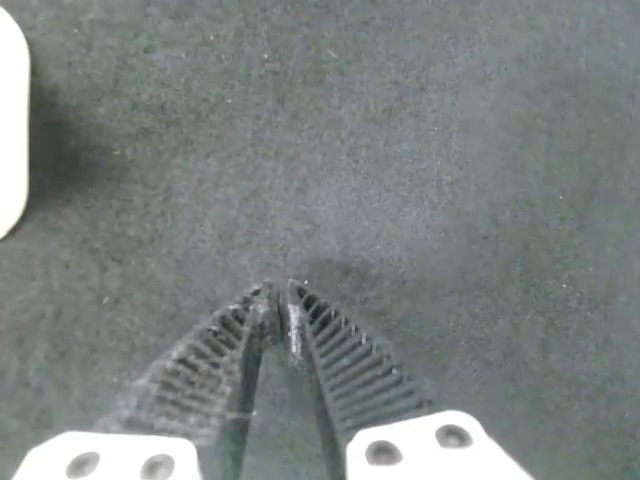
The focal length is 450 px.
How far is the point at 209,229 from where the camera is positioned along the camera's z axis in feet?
0.453

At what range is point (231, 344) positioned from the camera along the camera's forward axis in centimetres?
10.3

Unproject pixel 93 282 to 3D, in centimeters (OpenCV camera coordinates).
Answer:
(-6.5, 1.5, 13.5)

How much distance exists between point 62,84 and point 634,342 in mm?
197

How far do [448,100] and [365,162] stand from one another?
33mm

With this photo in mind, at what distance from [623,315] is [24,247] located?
0.188 metres

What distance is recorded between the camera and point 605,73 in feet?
0.493

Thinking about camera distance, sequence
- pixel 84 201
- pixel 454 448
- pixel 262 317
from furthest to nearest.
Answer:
pixel 84 201, pixel 262 317, pixel 454 448

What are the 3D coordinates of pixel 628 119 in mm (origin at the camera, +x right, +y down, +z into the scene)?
(104, -38, 151)

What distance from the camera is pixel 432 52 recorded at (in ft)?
0.475

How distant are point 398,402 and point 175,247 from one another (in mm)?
81

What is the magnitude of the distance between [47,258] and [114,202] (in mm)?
25

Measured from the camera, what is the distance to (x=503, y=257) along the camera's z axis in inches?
5.74

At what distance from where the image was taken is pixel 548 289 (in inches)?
5.79

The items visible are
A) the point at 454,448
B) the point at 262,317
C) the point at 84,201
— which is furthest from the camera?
the point at 84,201

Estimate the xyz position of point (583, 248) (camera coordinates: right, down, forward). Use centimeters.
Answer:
(8.8, 0.5, 14.8)

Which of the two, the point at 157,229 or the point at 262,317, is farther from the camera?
the point at 157,229

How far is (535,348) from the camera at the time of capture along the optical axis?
0.480 feet

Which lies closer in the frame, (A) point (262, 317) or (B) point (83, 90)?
(A) point (262, 317)

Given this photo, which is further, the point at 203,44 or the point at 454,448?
the point at 203,44

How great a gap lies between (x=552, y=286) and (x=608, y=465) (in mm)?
62

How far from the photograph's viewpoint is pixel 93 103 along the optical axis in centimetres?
13.6

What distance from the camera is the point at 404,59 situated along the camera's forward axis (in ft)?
0.473
